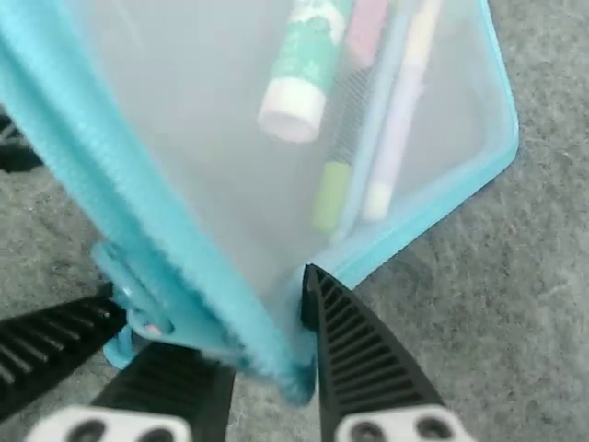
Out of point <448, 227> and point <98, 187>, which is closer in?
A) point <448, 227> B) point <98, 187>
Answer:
B) point <98, 187>
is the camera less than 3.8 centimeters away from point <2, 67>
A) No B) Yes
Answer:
A) No
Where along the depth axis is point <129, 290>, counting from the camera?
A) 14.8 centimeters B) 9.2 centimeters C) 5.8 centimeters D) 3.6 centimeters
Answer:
B) 9.2 centimeters
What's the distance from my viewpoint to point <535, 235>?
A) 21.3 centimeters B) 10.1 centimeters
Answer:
A) 21.3 centimeters
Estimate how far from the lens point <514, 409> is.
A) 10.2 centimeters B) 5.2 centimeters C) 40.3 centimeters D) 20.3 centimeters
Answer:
D) 20.3 centimeters
